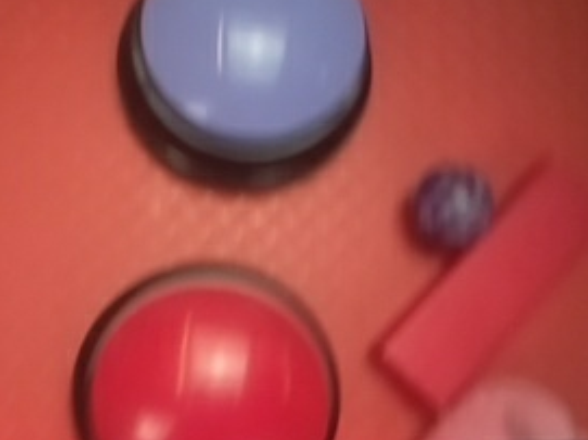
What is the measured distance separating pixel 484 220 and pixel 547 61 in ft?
0.256

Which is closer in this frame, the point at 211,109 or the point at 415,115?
the point at 211,109

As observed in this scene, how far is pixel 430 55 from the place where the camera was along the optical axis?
27.6cm

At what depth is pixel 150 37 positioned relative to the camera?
0.741 ft

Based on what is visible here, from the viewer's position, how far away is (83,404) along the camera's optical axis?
213 mm

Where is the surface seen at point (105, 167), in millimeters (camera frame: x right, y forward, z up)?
(-65, 247, 19)

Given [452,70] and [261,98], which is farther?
[452,70]

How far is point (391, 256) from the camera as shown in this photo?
0.255 metres

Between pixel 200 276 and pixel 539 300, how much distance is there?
113 mm

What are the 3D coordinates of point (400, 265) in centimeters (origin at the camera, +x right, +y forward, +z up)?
(3.7, 25.5, -1.6)

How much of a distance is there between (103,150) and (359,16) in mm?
96

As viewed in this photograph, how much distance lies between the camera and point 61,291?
23.5 cm

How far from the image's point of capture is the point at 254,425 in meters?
0.208

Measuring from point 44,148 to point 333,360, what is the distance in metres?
0.123

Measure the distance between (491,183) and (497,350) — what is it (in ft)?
0.200

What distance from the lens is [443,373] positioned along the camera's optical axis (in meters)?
0.236

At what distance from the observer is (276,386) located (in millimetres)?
211

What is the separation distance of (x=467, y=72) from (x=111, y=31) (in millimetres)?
130

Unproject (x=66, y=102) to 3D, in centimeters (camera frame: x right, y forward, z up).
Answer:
(-8.0, 25.1, 4.2)

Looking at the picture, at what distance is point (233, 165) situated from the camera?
0.235 meters

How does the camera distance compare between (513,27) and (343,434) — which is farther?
(513,27)
